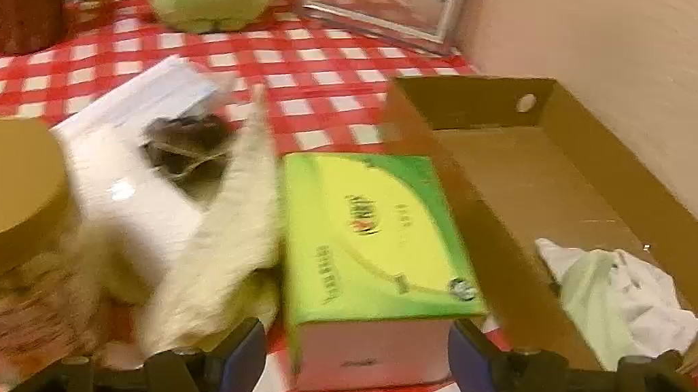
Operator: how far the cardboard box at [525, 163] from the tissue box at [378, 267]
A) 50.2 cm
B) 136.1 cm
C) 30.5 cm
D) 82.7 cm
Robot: C
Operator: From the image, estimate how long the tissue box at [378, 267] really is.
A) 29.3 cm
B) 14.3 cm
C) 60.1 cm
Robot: B
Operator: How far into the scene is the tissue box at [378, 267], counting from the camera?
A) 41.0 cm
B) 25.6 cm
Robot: B
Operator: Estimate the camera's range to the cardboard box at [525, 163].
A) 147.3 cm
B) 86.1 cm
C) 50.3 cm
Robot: C
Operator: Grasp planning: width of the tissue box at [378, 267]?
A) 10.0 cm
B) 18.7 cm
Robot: A
